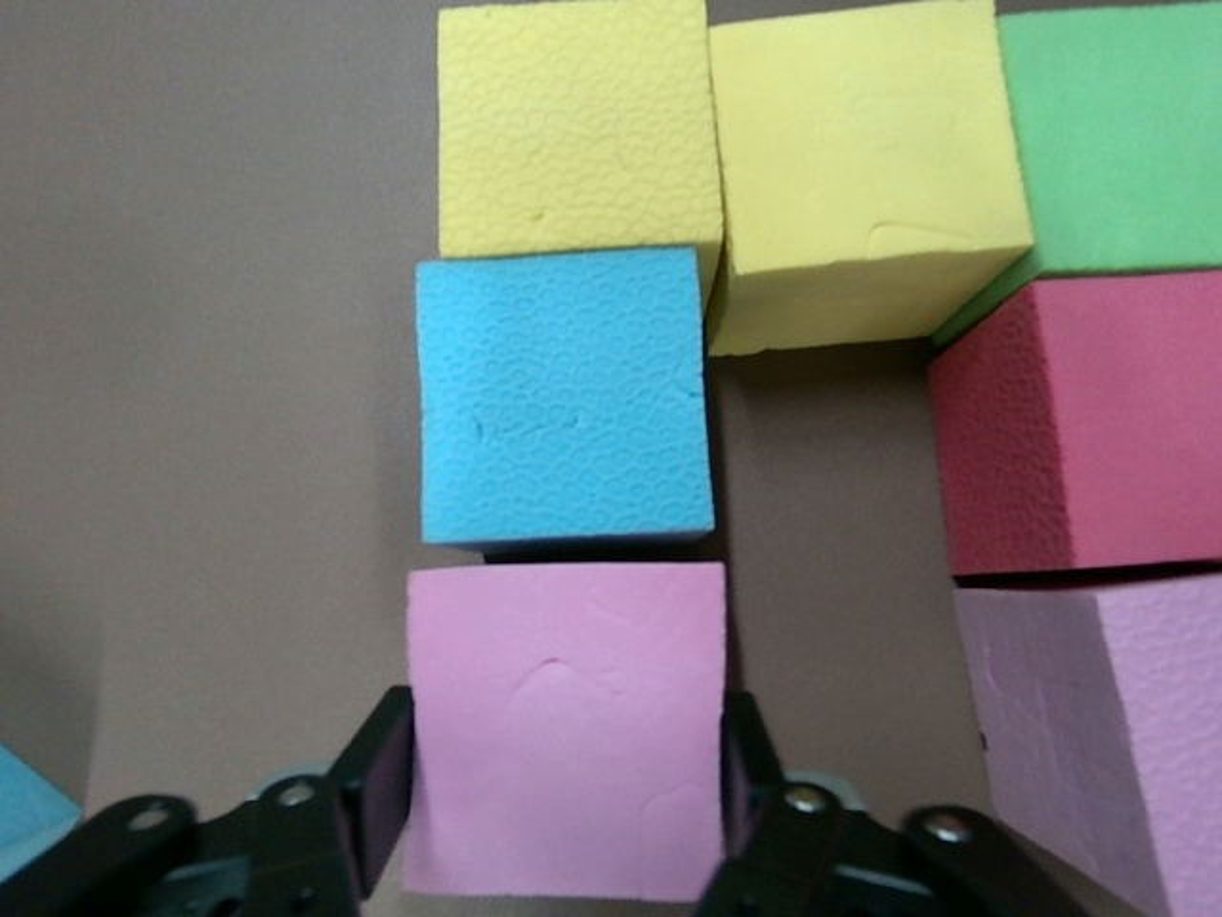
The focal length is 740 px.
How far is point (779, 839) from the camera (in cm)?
10.4
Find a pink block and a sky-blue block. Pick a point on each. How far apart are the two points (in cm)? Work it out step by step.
Pink block: pixel (569, 679), depth ≈ 14.1 cm
Sky-blue block: pixel (562, 362), depth ≈ 15.0 cm
Gap in the image plane ≈ 6.2 cm
Depth gap = 15.0 − 14.1 = 0.9 cm
Straight-line distance = √(gap in the image plane² + depth gap²) = √(6.2² + 0.9²) = 6.3 cm
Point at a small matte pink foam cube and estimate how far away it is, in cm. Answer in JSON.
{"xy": [1096, 679], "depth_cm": 14.3}
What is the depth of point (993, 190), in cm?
15.5
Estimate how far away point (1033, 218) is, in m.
0.153
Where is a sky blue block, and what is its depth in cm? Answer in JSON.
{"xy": [35, 812], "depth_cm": 18.5}
